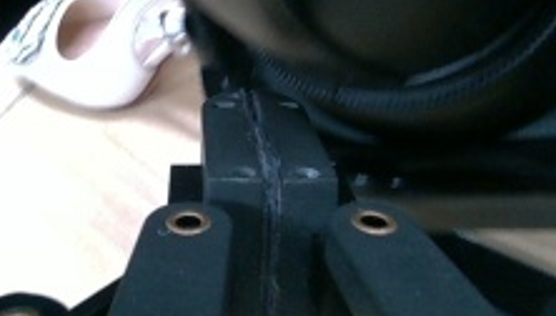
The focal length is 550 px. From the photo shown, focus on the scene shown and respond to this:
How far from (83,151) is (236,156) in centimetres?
25.5

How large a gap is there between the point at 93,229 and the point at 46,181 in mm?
55

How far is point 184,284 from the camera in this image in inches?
2.48

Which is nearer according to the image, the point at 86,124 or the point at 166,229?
the point at 166,229

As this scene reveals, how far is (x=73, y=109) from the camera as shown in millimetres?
343

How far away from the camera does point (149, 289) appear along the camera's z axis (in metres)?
0.06

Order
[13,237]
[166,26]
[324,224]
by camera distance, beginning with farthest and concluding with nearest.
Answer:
[13,237]
[166,26]
[324,224]

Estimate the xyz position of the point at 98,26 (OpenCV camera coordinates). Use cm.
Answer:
(-11.7, -8.6, 33.8)

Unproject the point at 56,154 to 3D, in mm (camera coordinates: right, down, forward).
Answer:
(-138, -2, 324)

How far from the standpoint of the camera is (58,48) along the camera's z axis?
1.034ft

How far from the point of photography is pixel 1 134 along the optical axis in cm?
35.0

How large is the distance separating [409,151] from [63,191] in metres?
0.25

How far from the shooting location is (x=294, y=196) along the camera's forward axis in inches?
3.28

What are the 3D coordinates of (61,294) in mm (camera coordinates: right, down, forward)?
(-110, 69, 270)

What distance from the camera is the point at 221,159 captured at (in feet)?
0.29

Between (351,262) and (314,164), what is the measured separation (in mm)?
21

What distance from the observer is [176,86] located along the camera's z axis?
32.5 cm

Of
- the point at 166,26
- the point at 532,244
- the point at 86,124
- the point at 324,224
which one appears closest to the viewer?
the point at 324,224

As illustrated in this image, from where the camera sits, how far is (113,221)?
28.4cm

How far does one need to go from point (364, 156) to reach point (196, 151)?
190 mm

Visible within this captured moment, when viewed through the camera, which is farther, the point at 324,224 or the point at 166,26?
the point at 166,26

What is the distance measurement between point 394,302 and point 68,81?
29.5 centimetres

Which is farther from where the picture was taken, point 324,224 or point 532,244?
point 532,244
